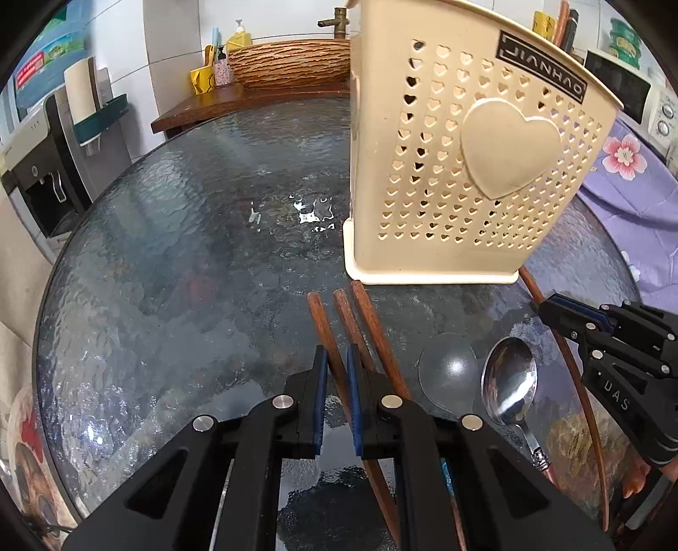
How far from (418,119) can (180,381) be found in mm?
169

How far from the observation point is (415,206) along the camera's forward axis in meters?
0.115

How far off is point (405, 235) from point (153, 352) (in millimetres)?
164

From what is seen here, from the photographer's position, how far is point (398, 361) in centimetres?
13.2

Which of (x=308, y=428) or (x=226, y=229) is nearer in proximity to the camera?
(x=308, y=428)

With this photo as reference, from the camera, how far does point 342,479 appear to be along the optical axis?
9.6cm

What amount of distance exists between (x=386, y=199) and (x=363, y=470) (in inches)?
4.94

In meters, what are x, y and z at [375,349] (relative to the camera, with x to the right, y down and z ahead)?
(0.020, 0.035, 0.136)

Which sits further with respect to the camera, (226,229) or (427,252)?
(226,229)

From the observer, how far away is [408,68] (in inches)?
2.41

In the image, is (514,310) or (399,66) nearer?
(399,66)

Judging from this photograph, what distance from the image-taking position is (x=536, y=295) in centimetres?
15.6

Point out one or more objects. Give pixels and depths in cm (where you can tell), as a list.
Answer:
- clear spoon (448, 368)
- water dispenser (38, 169)
- purple floral cloth (636, 190)
- microwave (626, 88)
- wooden basin (293, 63): 45.6 cm
- cream utensil holder (466, 169): 9.4 cm

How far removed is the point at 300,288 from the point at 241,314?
40 mm

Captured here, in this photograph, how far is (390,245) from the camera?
13.7 cm

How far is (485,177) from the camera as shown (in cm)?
9.6

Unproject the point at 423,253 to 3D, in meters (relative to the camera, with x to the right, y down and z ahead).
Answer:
(0.048, -0.018, 0.143)

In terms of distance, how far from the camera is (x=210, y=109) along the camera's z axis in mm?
491
